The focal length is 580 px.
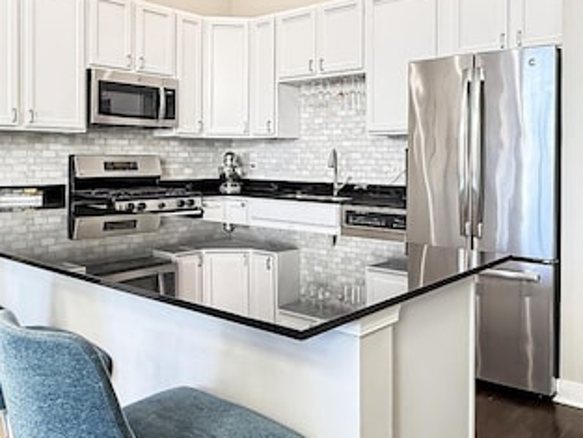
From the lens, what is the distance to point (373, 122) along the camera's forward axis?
410 centimetres

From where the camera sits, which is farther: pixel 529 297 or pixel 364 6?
pixel 364 6

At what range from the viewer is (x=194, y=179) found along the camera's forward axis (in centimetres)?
542

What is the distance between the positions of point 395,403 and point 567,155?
190 cm

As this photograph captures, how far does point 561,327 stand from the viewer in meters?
2.93

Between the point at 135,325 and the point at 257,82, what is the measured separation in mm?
3483

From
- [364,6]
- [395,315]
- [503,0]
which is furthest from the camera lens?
[364,6]

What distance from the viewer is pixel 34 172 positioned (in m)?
4.35

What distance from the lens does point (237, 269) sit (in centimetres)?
164

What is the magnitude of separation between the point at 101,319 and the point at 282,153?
347cm

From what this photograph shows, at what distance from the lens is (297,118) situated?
510cm

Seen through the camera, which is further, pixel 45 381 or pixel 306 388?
pixel 306 388

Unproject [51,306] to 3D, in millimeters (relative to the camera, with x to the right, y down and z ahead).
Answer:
(-864, 305, 2213)

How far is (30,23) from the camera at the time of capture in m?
3.89

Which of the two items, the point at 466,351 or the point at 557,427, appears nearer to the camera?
the point at 466,351

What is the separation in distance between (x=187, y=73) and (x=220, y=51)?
37 centimetres

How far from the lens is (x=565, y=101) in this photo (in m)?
2.80

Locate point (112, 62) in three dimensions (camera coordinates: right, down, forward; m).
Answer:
(-1.35, -1.20, 4.40)

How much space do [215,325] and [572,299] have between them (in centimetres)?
205

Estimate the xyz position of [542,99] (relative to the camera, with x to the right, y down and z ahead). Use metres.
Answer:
(1.28, -0.61, 2.83)

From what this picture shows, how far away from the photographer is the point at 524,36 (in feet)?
10.9

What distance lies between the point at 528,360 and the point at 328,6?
2881 mm

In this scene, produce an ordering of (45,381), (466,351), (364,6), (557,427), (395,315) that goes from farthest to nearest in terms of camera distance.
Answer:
(364,6), (557,427), (466,351), (395,315), (45,381)
